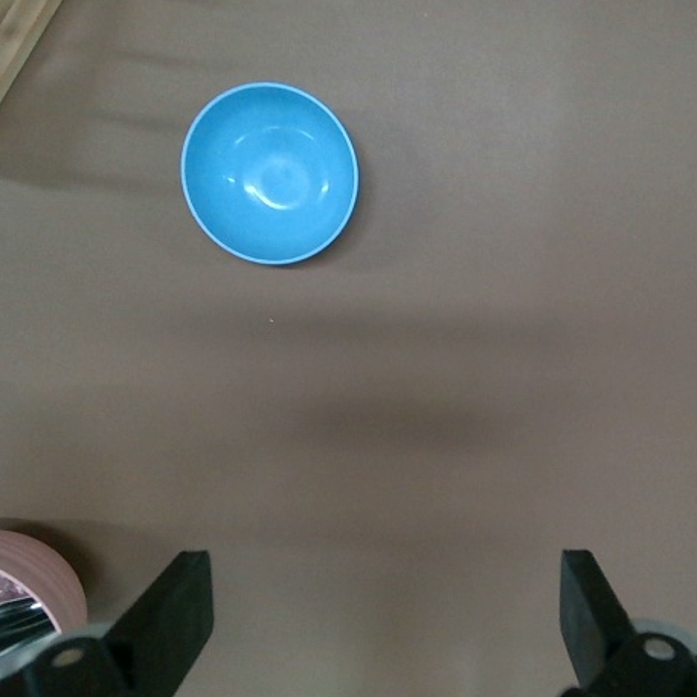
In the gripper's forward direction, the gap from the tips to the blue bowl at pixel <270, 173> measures 34.4 centimetres.
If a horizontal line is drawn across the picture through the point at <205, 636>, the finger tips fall above it.
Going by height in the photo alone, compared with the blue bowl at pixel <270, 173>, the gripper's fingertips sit lower.
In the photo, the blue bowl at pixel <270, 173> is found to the left of the gripper.
